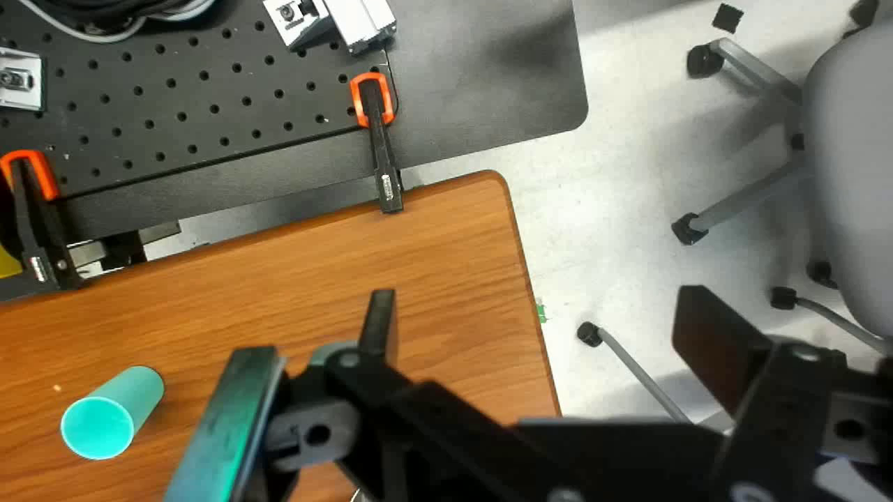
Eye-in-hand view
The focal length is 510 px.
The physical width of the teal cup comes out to 4.9 cm.
